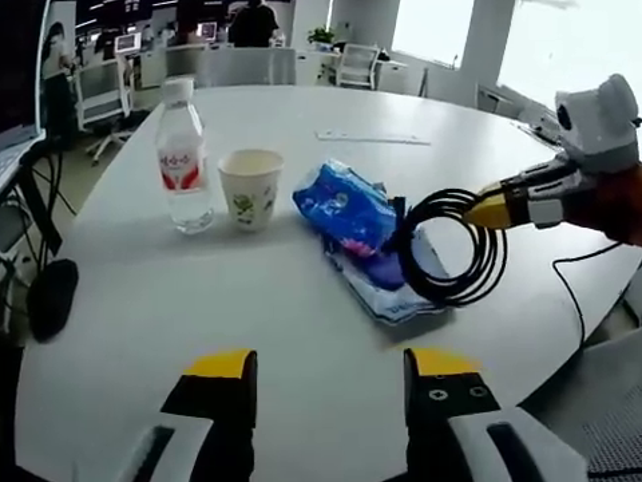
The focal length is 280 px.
Q: How wide is the paper cup at (240, 176) where the fingers would close on it? No need to be exact.
A: 0.06 metres.
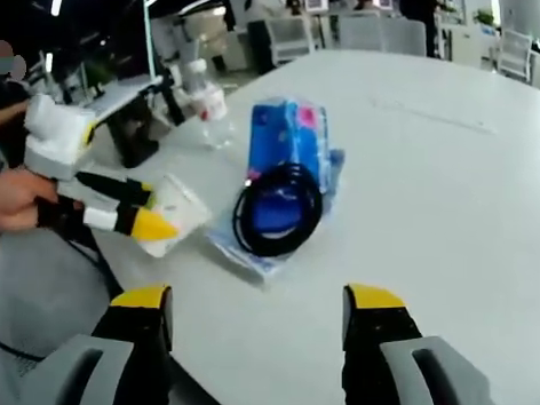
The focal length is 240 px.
Q: How wide is the bottle at (206, 94) where the fingers would close on it? No need to be exact.
A: 0.06 metres.
